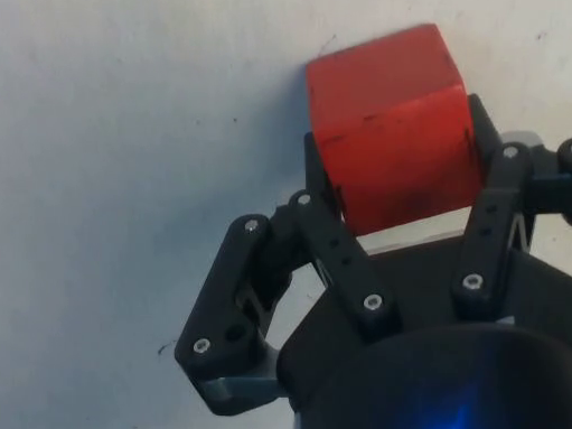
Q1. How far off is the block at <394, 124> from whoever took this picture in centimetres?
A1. About 21.0 cm

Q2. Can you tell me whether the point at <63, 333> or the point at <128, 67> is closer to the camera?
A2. The point at <128, 67>

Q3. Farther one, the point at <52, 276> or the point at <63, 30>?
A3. The point at <52, 276>

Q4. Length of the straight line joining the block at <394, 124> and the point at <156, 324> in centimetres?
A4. About 17.9 cm

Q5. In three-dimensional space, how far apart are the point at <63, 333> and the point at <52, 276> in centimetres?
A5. About 3.8 cm

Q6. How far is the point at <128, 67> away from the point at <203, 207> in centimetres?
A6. About 6.8 cm

